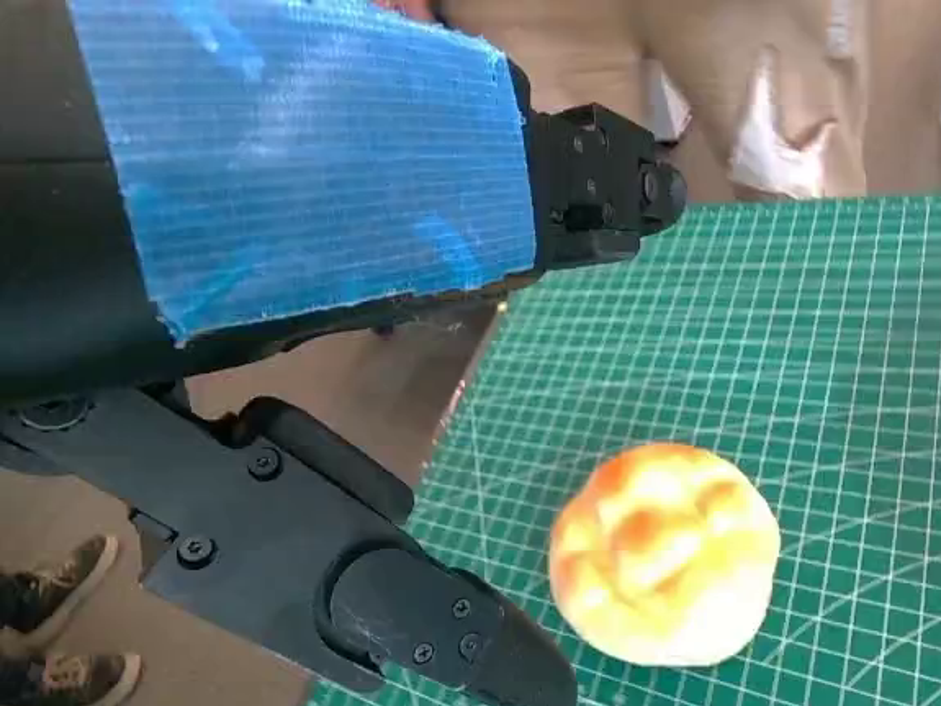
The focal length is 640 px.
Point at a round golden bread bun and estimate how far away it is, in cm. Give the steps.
Location: (663, 549)
Opposite edges: (552, 534), (772, 575)
Size in the image = √((772 - 552)² + (575 - 534)²) = 224 px
Physical size ≈ 7.4 cm
Distance = focal length · physical size / size in the image = 640 · 7.4 / 224 = 21.1 cm
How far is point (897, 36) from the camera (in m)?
1.607
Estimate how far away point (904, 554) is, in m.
0.217
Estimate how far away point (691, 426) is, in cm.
27.8
